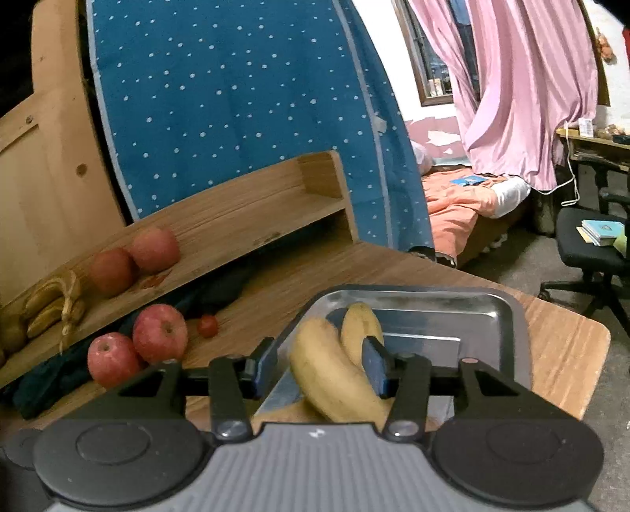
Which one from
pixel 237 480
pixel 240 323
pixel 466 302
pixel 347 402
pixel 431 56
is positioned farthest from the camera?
pixel 431 56

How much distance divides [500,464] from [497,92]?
2236 mm

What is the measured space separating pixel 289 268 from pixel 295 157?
0.187 meters

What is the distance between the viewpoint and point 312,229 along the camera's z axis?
47.8 centimetres

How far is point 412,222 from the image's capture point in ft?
1.769

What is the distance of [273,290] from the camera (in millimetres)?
363

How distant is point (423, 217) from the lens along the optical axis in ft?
1.758

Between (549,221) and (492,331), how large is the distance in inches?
75.04

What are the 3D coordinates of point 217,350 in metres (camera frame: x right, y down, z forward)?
(-0.104, 0.079, 0.282)

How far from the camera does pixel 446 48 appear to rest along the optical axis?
160.1 cm

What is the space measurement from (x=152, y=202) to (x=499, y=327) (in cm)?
45.2

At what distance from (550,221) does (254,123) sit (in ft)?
6.335

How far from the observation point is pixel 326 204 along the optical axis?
0.397 metres

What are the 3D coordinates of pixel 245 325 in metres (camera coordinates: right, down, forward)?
(-0.079, 0.057, 0.309)

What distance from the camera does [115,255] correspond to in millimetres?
303

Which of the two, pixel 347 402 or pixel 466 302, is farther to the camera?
pixel 466 302

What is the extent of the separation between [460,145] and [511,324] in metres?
2.488

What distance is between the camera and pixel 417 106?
2.311 m

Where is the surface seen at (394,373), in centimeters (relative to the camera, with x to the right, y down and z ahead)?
(2.5, 3.3, 9.0)

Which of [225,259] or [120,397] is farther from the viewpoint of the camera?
[225,259]

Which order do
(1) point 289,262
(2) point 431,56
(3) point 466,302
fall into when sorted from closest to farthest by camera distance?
(3) point 466,302 → (1) point 289,262 → (2) point 431,56

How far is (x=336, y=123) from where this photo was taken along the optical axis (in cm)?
44.0

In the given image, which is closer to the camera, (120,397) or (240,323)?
(120,397)
